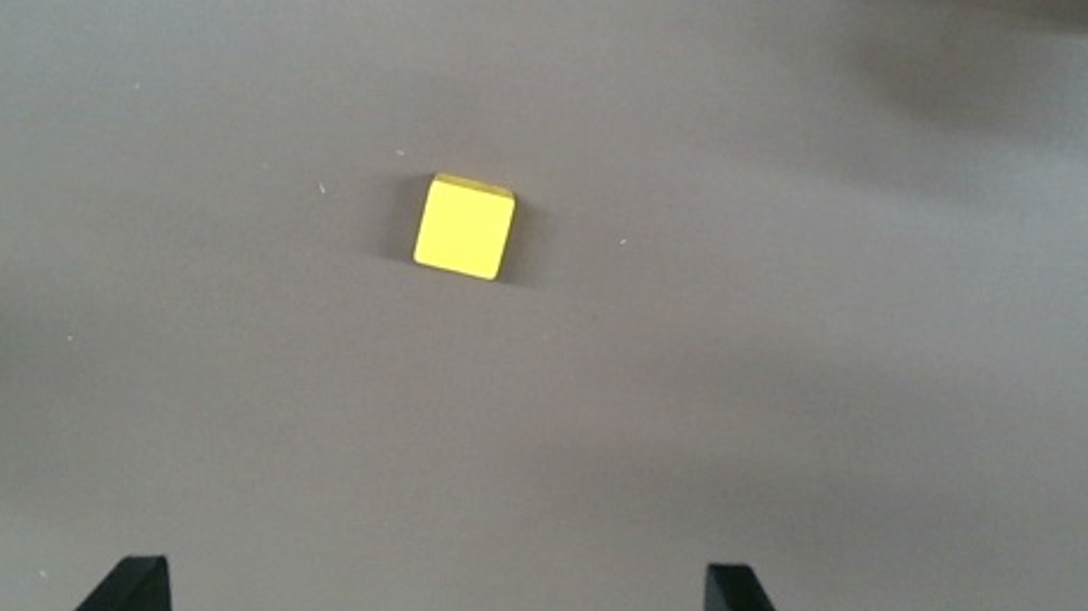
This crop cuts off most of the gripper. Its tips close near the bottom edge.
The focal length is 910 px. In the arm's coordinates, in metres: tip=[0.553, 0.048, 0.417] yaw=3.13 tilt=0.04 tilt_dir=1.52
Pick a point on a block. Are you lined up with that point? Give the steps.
Block: at (461, 224)
Going straight down, the gripper lands at: (482, 260)
Error right in the picture ≈ -0.011 m
Error up in the picture ≈ 0.022 m
Picture right, in the arm's axes = (cos(yaw), sin(yaw)) = (cos(3.13), sin(3.13)) = (-1.000, 0.012)
Picture up, in the arm's axes = (-sin(yaw), cos(yaw)) = (-0.012, -1.000)
Move = error right × picture right + error up × picture up = -0.011 × (-1.000, 0.012) + 0.022 × (-0.012, -1.000) = (0.011, -0.022) m
New position = tip + move = (0.553, 0.048) + (0.011, -0.022) = (0.564, 0.026) m
Length of the move = √(0.011² + (-0.022)²) = 0.025 m
Lined up (within 0.02 m)? 0.025 ≥ 0.02, so no
